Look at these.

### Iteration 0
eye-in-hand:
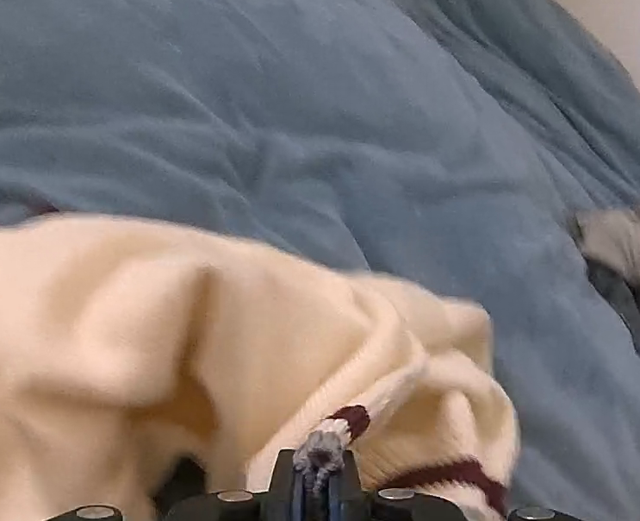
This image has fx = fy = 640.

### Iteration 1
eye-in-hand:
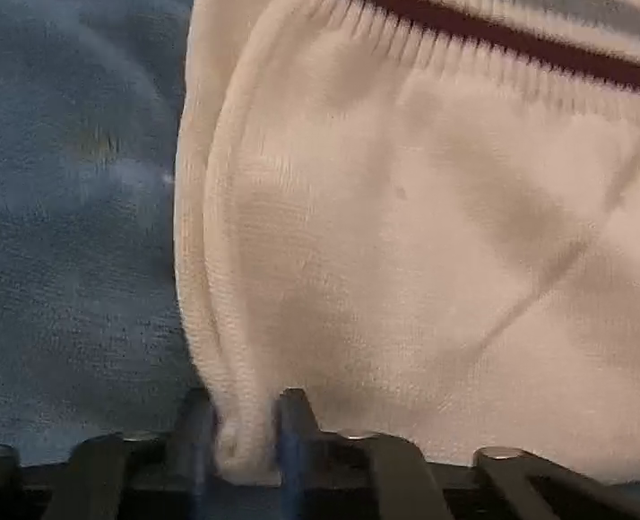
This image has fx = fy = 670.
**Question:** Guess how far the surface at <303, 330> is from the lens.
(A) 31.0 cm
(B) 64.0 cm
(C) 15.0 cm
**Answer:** C

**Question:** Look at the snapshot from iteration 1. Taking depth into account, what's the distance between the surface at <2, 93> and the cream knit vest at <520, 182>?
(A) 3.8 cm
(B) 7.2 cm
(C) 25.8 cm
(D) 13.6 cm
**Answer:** D

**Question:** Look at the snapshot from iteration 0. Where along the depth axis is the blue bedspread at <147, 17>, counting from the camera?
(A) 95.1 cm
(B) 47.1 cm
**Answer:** B

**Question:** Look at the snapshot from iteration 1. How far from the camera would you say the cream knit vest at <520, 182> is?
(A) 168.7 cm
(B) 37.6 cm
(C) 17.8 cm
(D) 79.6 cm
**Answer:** C

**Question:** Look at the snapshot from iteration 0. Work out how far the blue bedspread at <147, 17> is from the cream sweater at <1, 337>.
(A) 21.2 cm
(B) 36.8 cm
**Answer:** B

